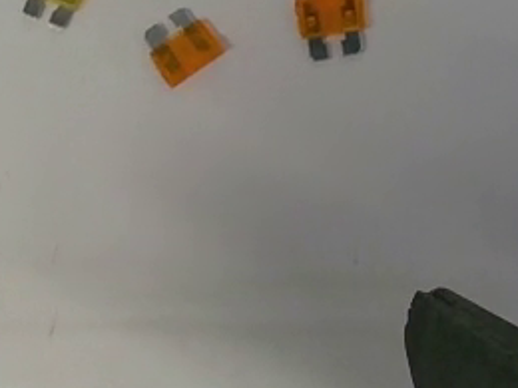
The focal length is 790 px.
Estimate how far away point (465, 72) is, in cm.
21.0
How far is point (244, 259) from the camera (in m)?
0.213
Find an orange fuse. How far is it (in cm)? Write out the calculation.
Position in the image: (337, 12)
Endpoints: (300, 29), (366, 17)
Span in pixels = √((366 - 300)² + (29 - 17)²) = 67 px
True span ≈ 1.8 cm
Distance from the camera = focal length × true span / span in pixels = 790 × 1.8 / 67 = 21.2 cm
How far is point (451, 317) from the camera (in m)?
0.127
